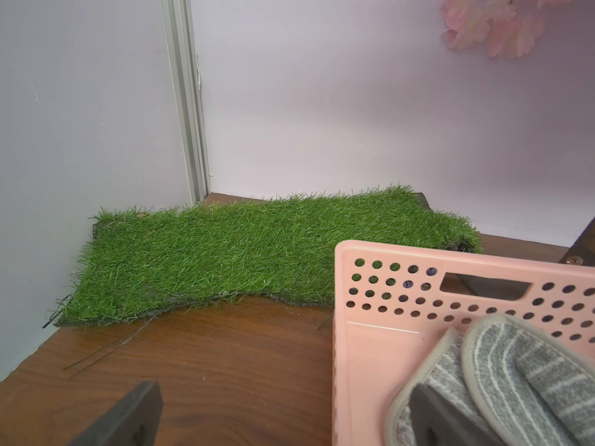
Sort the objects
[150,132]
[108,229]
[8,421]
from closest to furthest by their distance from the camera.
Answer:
1. [8,421]
2. [108,229]
3. [150,132]

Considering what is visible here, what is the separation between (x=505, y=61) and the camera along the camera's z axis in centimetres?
37.2

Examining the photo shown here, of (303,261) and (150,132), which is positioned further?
(150,132)

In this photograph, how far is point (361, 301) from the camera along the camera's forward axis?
0.814 feet

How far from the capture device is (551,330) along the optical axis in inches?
9.50

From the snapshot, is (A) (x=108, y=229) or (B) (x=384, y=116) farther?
(B) (x=384, y=116)

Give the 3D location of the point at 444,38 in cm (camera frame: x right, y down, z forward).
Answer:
(19.5, -23.1, 36.6)

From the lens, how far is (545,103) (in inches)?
15.23

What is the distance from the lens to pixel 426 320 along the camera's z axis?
0.26 metres

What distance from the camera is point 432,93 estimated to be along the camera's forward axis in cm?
40.2

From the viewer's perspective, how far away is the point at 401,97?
0.41 meters

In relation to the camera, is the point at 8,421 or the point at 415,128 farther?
the point at 415,128

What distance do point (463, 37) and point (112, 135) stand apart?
0.47 meters

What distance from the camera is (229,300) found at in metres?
0.28

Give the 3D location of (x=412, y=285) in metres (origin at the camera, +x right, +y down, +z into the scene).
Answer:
(0.104, 0.054, 0.239)

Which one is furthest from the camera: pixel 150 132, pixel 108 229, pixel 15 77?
pixel 150 132

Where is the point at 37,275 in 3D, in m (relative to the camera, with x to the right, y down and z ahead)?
(-0.270, 0.051, 0.246)

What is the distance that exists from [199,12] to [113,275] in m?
0.39

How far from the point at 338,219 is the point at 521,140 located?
11.65 inches

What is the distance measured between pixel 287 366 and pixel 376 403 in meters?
0.08

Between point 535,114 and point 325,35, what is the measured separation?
31.8 cm

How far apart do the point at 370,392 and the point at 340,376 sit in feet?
0.29

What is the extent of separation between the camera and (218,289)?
0.873 feet
